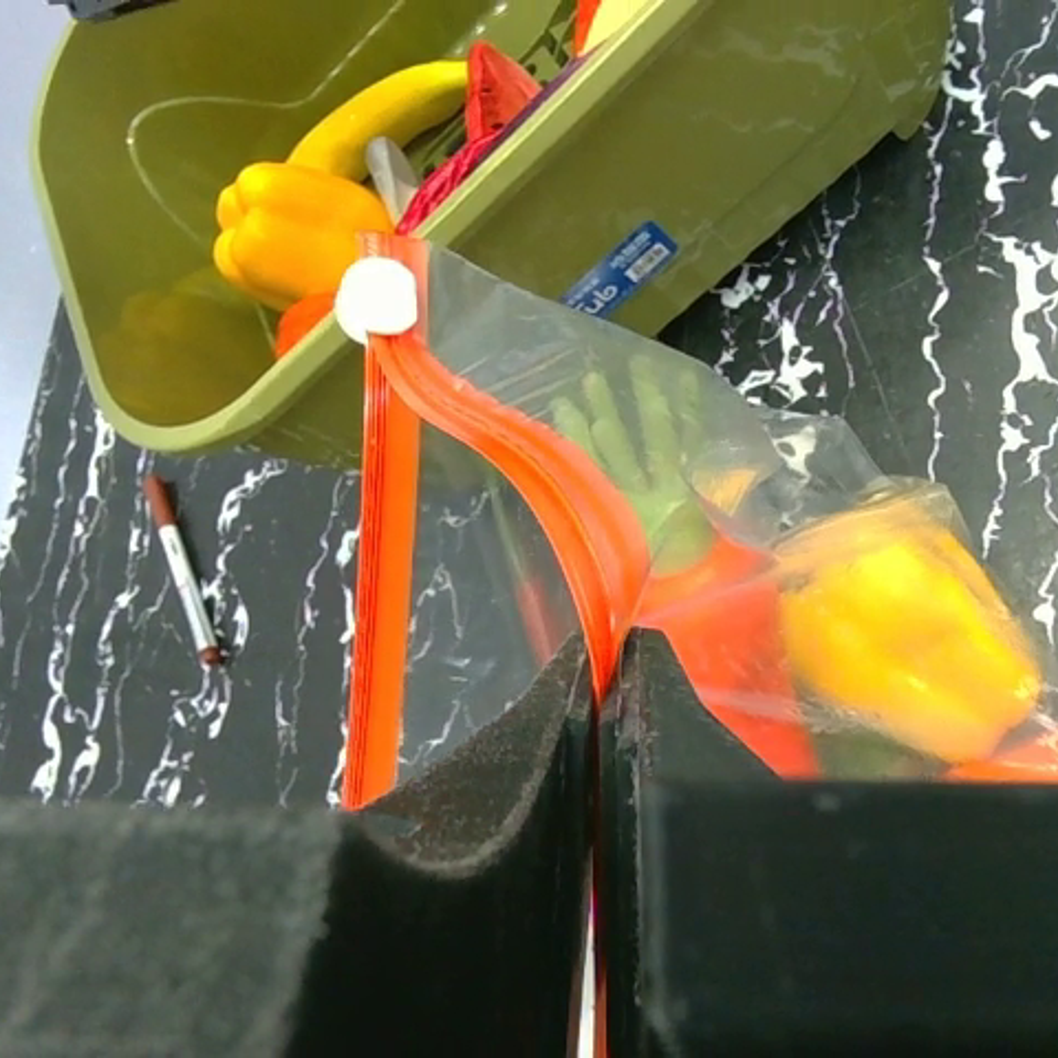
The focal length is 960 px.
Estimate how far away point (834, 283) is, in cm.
42.0
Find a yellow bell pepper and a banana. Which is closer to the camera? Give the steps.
Yellow bell pepper: pixel (298, 214), depth ≈ 45.3 cm
Banana: pixel (408, 100), depth ≈ 50.6 cm
Depths: 45.3 < 50.6
Answer: yellow bell pepper
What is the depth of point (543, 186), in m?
0.32
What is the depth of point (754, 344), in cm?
43.2
